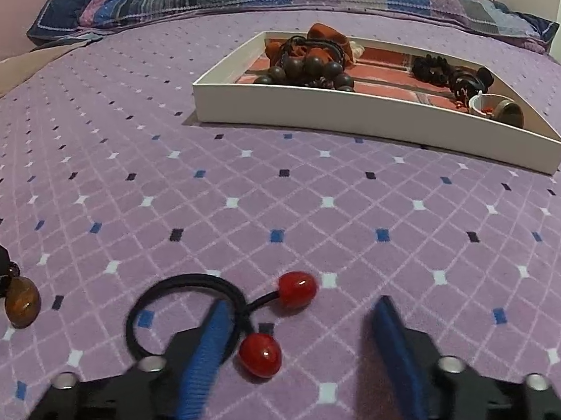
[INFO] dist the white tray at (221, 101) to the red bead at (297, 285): 17.3 cm
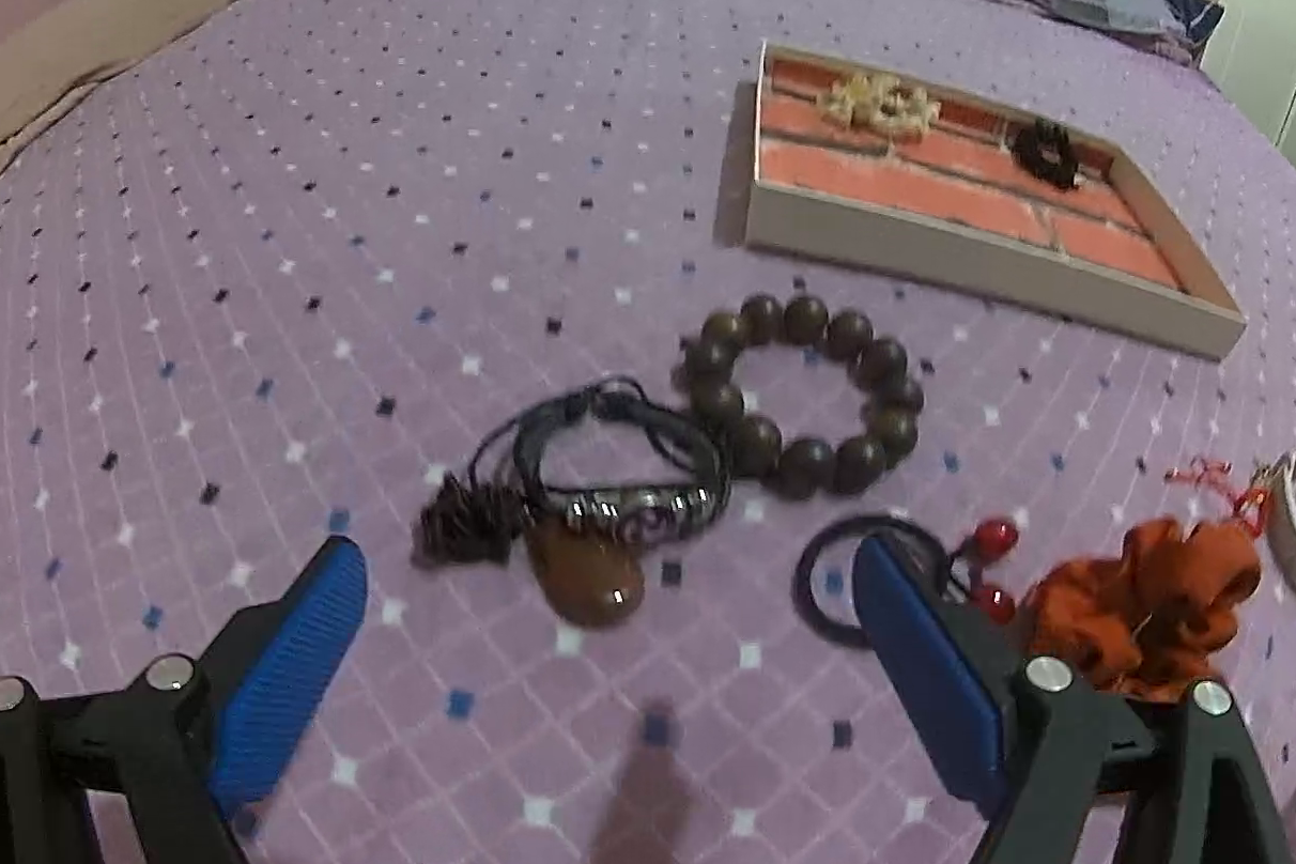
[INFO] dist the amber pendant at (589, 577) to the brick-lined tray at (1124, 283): 30.8 cm
